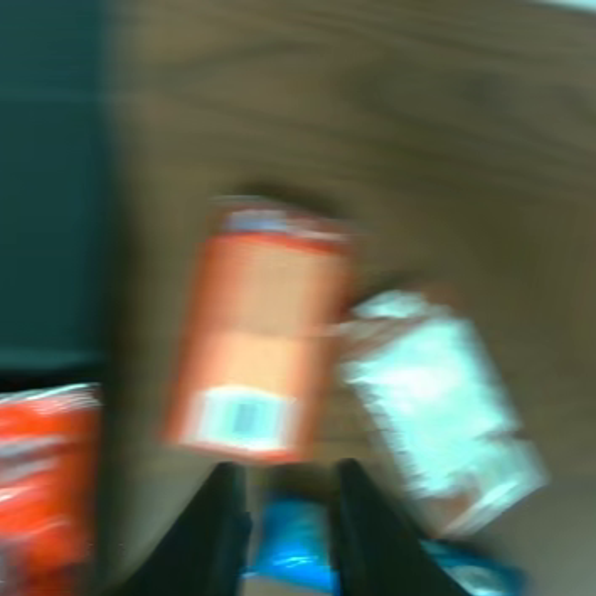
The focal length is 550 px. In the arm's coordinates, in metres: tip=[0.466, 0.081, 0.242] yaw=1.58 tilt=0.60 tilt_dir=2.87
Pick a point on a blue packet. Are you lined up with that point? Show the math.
Blue packet: at (292, 561)
Where the gripper would land, going straight down: (211, 417)
Error right in the picture ≈ 0.049 m
Error up in the picture ≈ -0.084 m
Picture right, in the arm's axes = (cos(yaw), sin(yaw)) = (cos(1.58), sin(1.58)) = (-0.009, 1.000)
Picture up, in the arm's axes = (-sin(yaw), cos(yaw)) = (-1.000, -0.009)
Move = error right × picture right + error up × picture up = 0.049 × (-0.009, 1.000) + (-0.084) × (-1.000, -0.009) = (0.084, 0.050) m
Target = tip + move = (0.466, 0.081) + (0.084, 0.050) = (0.550, 0.131) m
Distance to move = √(0.084² + 0.050²) = 0.098 m
Lined up (within 0.02 m)? 0.098 ≥ 0.02, so no
